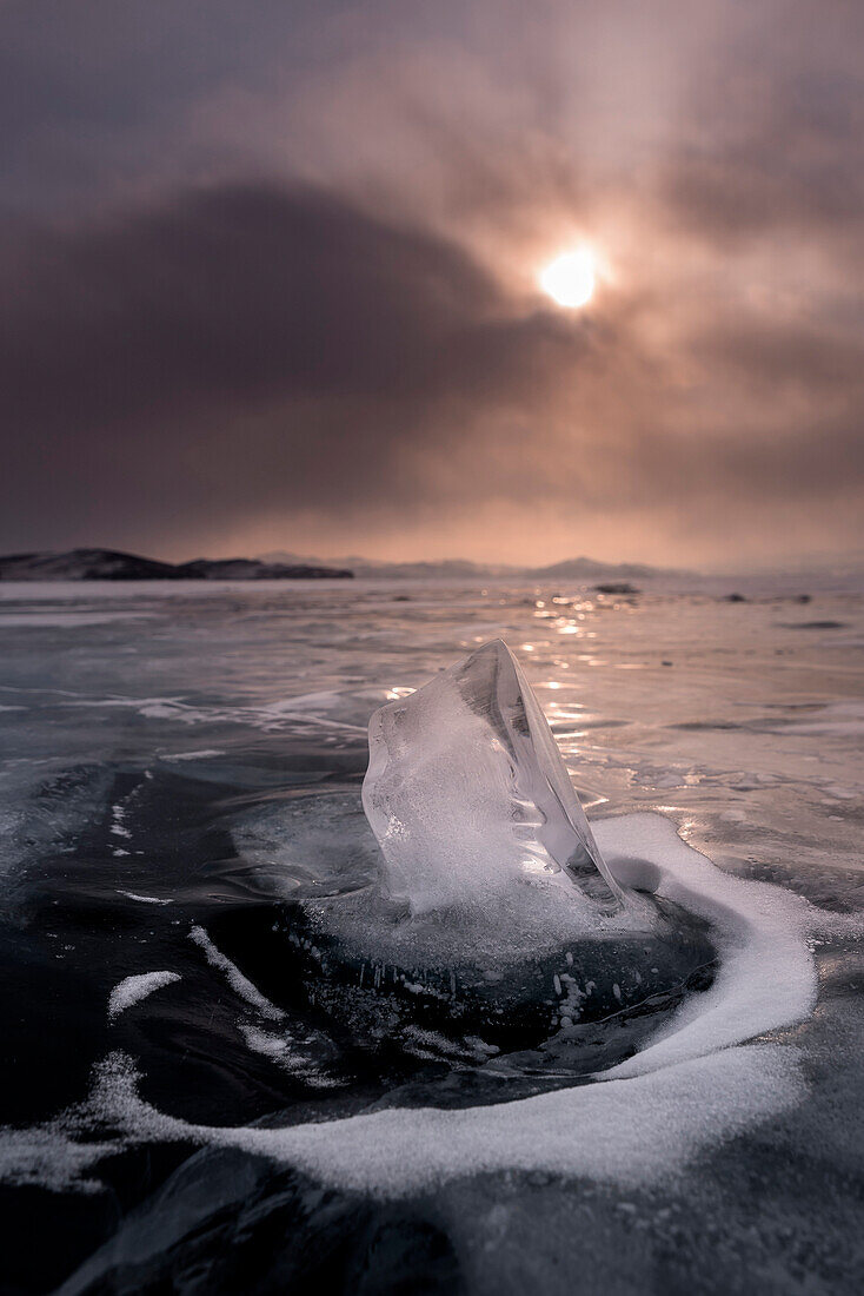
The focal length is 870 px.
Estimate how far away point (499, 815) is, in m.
1.062
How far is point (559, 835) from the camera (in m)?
1.056
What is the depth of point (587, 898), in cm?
103.0
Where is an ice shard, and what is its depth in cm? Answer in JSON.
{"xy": [477, 794], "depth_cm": 107.4}
